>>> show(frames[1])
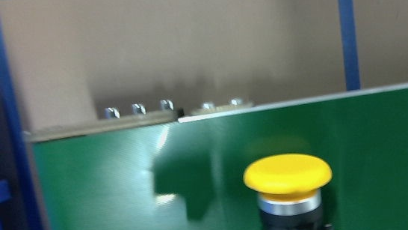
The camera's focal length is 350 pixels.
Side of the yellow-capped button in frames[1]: right.
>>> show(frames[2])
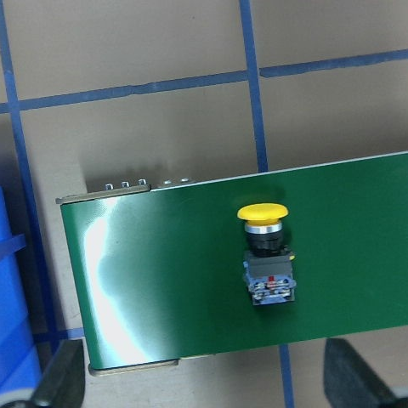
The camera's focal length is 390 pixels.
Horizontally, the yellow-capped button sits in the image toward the right.
